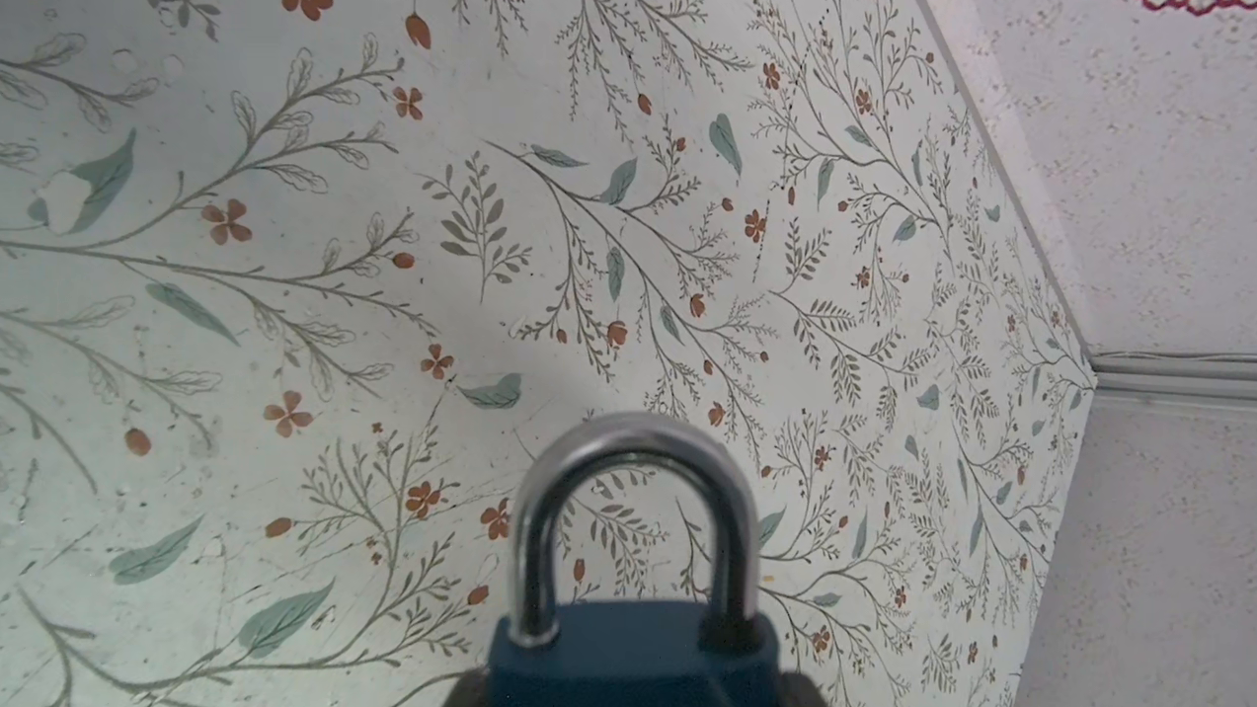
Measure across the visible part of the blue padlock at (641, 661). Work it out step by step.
Actual span ≈ 3.6 cm
Opposite edges: (489, 661), (777, 661)
Apparent span = 777 - 489 = 288 px
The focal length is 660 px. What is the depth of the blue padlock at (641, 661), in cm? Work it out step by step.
Depth = focal length · actual span / apparent span = 660 · 3.6 / 288 = 8.2 cm
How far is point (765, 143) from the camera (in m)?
0.38
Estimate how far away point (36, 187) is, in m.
0.19
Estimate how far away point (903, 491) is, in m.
0.47
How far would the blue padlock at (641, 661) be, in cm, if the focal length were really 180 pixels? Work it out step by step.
Depth = focal length · actual span / apparent span = 180 · 3.6 / 288 = 2.2 cm
